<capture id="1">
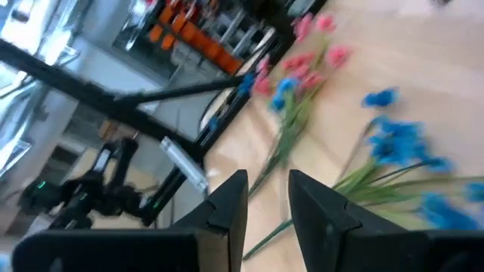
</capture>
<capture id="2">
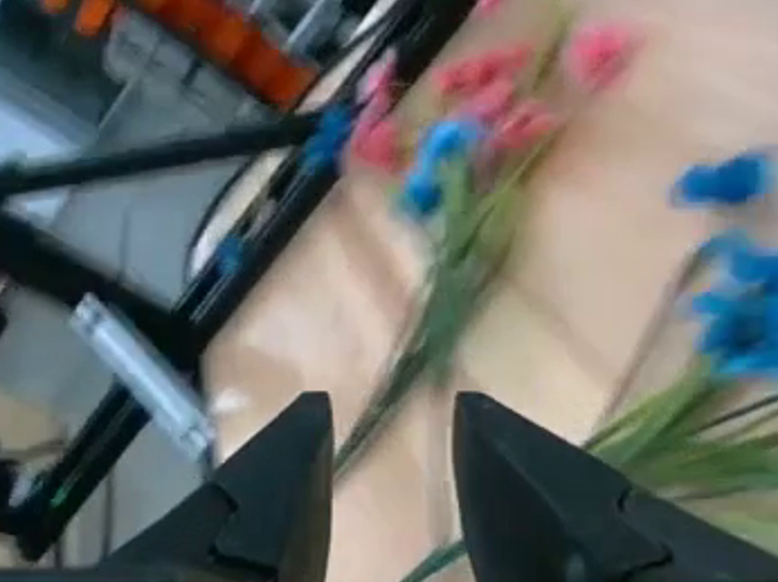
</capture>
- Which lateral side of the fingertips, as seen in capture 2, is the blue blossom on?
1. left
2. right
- 2
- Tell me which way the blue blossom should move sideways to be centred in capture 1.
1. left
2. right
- 1
